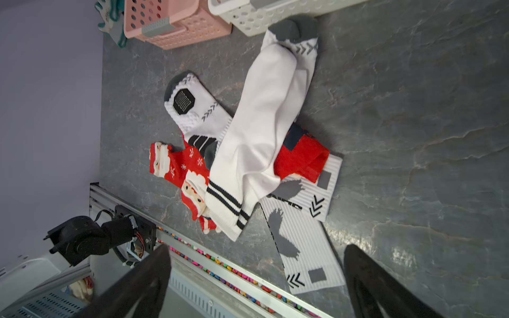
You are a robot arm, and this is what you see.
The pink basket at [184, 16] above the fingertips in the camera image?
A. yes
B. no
A.
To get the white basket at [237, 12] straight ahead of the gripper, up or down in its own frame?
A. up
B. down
A.
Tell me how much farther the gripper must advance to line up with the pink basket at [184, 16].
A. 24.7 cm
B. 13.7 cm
A.
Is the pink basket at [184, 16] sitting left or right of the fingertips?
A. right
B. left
B.
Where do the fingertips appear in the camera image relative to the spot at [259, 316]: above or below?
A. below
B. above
B.
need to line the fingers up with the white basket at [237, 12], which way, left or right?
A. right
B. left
B.
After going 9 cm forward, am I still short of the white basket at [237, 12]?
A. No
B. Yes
B.
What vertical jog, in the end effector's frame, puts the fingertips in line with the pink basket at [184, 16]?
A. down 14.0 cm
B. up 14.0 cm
B.
